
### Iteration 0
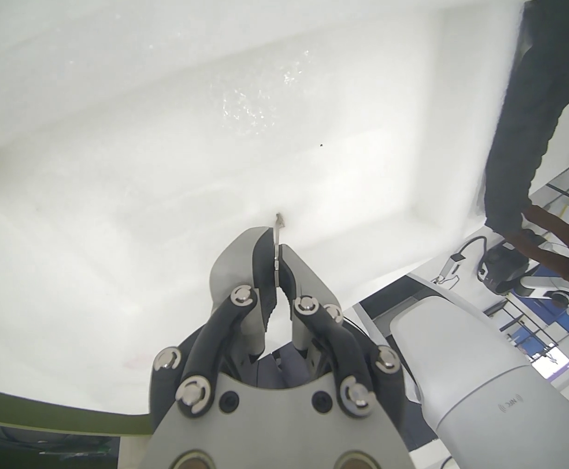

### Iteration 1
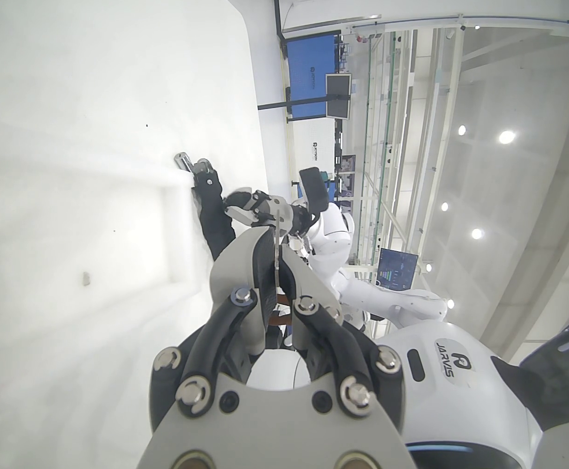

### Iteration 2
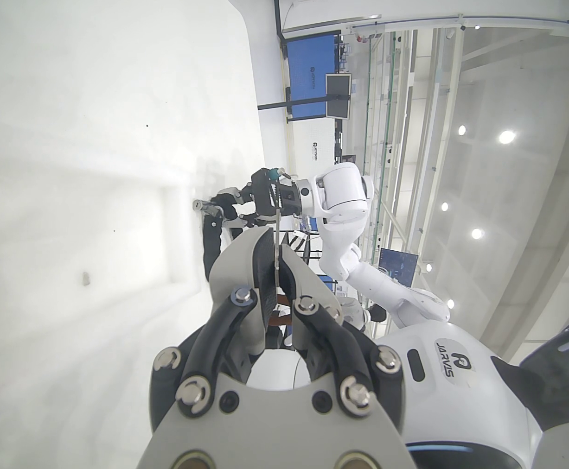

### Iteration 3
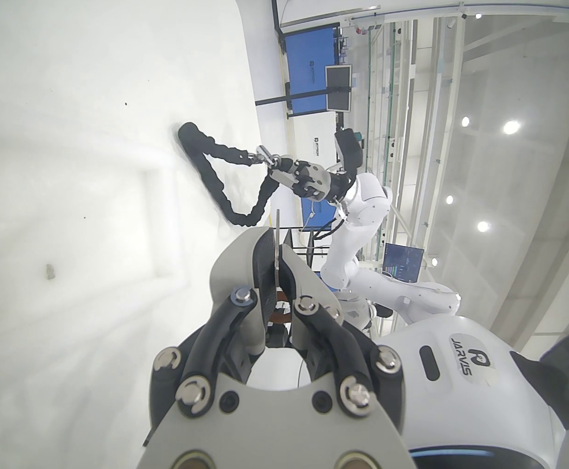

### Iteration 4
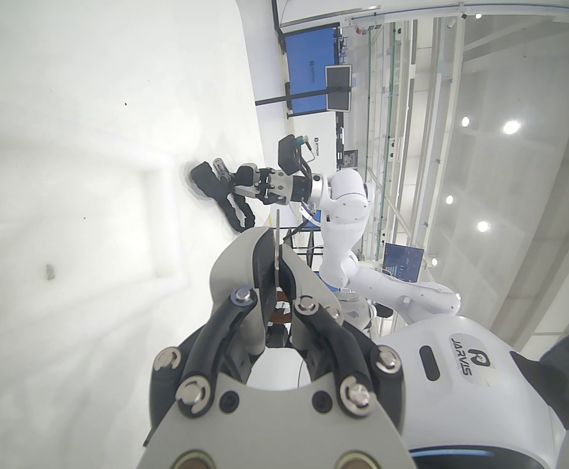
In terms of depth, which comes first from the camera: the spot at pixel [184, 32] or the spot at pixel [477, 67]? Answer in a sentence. Pretty sure it's the spot at pixel [184, 32].
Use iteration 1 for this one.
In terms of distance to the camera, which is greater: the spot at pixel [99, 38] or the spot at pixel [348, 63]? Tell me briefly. Farther: the spot at pixel [348, 63]
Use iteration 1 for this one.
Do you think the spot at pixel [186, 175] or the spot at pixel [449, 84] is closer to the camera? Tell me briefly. Should be the spot at pixel [186, 175].
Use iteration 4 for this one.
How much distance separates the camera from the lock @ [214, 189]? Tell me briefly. Somewhere near 40.1 cm.
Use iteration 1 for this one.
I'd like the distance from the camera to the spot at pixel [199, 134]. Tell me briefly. Depth: 39.2 cm.
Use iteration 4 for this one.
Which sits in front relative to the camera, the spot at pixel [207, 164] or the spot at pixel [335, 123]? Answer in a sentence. The spot at pixel [207, 164] is in front.
